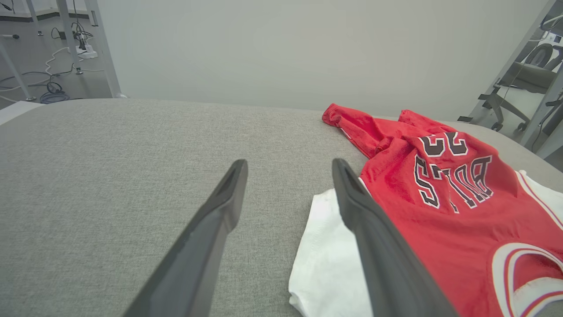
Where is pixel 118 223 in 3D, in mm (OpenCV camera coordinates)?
(-145, 65, 189)

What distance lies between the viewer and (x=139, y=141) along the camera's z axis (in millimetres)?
277

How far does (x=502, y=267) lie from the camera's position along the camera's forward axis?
0.682 feet

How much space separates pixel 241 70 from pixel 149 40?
0.770ft

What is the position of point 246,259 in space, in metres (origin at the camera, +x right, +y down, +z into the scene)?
(-0.029, 0.093, 0.182)

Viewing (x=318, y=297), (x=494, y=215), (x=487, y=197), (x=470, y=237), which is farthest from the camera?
(x=487, y=197)

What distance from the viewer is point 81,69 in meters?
1.266

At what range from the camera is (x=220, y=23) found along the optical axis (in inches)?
20.33

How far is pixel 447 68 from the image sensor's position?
64.7 centimetres

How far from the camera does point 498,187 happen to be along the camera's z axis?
303 mm

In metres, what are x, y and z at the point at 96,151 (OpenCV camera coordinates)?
(-0.223, 0.001, 0.253)

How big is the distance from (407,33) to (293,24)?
0.314 metres

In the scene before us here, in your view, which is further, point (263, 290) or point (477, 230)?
point (477, 230)

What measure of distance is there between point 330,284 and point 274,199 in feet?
0.313

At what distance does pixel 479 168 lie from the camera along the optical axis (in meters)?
0.305

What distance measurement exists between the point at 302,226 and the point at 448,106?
0.808 metres

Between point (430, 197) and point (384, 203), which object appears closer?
point (384, 203)

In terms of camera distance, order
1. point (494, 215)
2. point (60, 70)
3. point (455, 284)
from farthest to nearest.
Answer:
1. point (60, 70)
2. point (494, 215)
3. point (455, 284)

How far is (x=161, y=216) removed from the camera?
199 millimetres

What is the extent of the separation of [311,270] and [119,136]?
287mm

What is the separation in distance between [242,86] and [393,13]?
0.440 meters

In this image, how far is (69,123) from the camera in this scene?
296 millimetres

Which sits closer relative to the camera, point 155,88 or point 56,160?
point 56,160
